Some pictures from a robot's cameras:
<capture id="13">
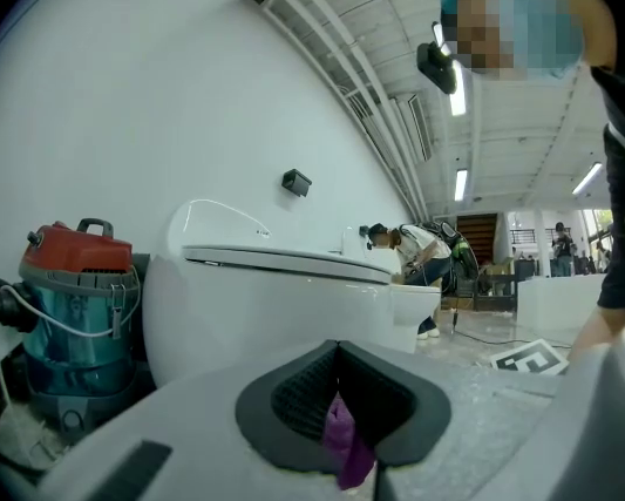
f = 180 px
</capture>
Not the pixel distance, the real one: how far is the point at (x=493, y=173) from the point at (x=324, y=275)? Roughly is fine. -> 4.6 m
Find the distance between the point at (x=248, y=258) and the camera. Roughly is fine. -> 0.2 m
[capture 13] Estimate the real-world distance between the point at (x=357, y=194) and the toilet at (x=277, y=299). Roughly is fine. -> 2.0 m
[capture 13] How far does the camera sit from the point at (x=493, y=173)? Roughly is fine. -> 2.4 m
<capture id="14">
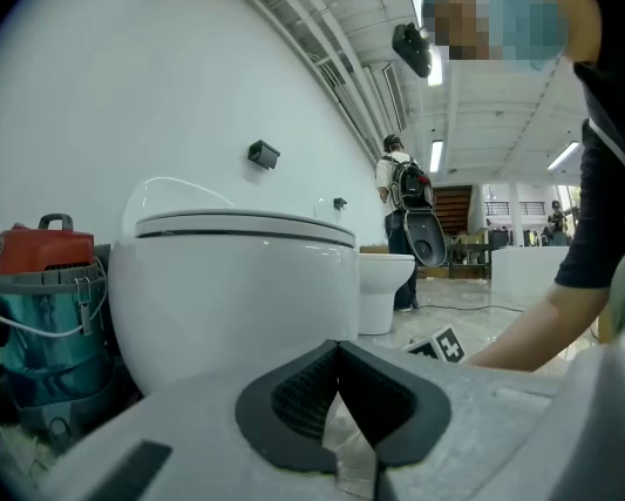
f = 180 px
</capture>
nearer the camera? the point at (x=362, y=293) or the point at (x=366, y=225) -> the point at (x=362, y=293)
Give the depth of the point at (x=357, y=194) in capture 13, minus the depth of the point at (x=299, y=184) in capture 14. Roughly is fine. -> 0.5 m
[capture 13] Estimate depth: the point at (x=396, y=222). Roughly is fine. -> 3.3 m
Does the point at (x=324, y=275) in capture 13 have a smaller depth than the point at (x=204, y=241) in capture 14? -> no
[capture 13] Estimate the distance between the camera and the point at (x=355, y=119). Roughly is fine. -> 1.9 m
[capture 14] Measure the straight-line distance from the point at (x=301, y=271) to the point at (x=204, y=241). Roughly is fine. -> 0.1 m
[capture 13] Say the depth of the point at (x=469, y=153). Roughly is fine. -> 2.2 m
